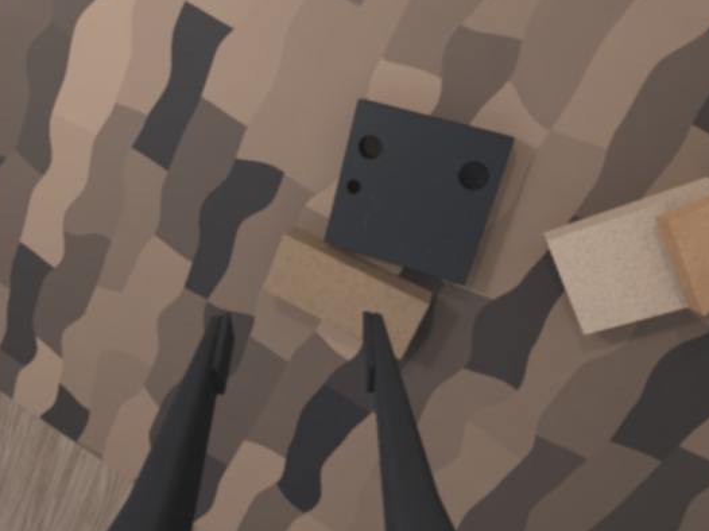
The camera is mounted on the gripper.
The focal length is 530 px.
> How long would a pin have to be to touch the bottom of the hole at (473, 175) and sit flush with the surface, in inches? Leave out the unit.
0.6
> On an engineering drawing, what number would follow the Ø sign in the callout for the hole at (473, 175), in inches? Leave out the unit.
0.8
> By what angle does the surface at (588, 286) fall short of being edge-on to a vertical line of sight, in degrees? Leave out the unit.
90
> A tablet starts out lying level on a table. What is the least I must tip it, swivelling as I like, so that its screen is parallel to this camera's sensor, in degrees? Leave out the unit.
22
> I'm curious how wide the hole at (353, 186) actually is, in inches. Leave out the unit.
0.4
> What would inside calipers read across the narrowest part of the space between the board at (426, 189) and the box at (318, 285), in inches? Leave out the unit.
0.2
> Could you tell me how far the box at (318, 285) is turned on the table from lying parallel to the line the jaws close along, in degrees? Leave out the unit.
23
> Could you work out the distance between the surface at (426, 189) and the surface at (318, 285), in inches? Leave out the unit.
4.2
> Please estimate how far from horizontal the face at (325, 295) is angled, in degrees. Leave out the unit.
0
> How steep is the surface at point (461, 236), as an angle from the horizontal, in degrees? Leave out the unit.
0
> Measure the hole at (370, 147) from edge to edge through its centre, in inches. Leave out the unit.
0.7
